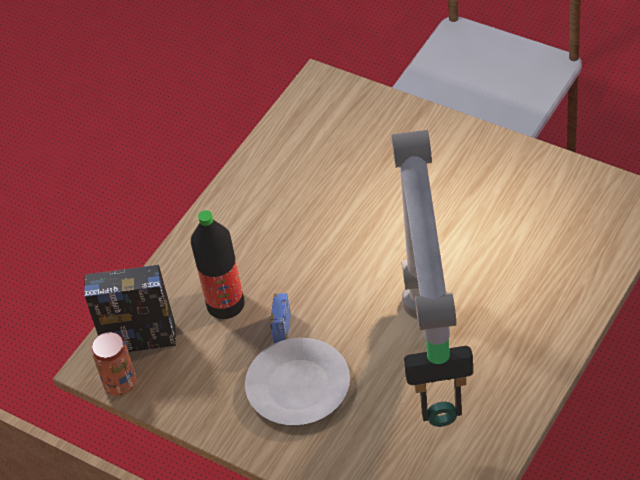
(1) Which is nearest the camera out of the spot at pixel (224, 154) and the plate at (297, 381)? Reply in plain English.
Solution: The plate at (297, 381) is closer to the camera.
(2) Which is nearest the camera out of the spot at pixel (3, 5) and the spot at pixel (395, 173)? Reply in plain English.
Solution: The spot at pixel (395, 173) is closer to the camera.
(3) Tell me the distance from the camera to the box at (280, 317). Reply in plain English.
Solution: It's roughly 12.0 ft from the lens.
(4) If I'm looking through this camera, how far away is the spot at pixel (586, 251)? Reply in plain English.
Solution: I'd say 12.4 ft.
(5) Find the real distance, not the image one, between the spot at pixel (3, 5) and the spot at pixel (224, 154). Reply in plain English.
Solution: Estimated: 3.6 ft.
